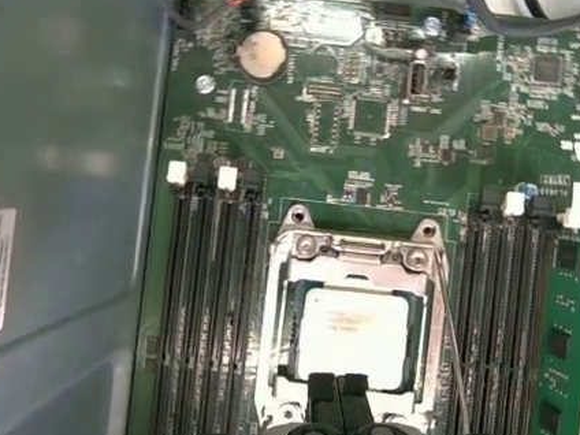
Between the surface at (32,63) and the cpu cover at (359,253), the object deeper in the scene is the cpu cover at (359,253).
The depth at the surface at (240,216) is 23 cm.
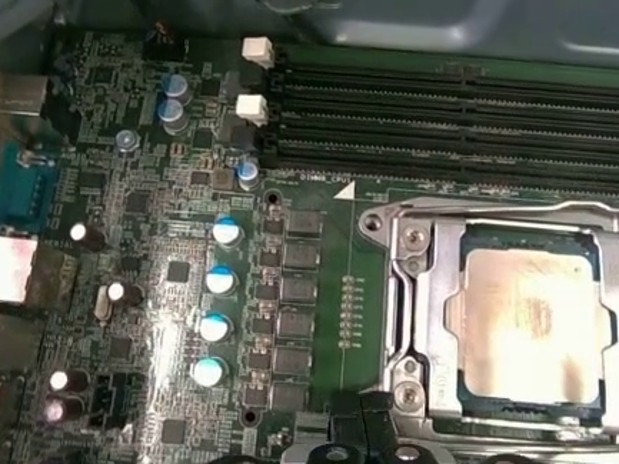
The depth at the surface at (509,19) is 17 cm.
